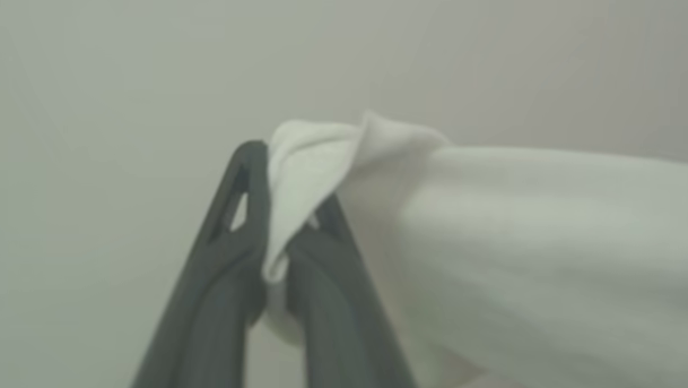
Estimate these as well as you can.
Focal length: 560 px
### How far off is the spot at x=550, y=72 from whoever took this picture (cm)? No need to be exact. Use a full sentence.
The estimated depth of the spot at x=550, y=72 from the camera is 38 cm.

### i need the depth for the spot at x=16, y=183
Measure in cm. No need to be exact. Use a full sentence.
The distance between the lens and the spot at x=16, y=183 is 42 cm.

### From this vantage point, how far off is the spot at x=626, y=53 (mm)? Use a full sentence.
From the lens, the spot at x=626, y=53 is about 370 mm away.

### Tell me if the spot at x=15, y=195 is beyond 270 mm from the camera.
yes

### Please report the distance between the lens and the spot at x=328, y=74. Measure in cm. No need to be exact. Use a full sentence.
Relative to the camera, the spot at x=328, y=74 sits at a depth of 43 cm.

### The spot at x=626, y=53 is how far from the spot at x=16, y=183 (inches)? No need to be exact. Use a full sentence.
The real-world distance between the spot at x=16, y=183 and the spot at x=626, y=53 is approximately 18 in.

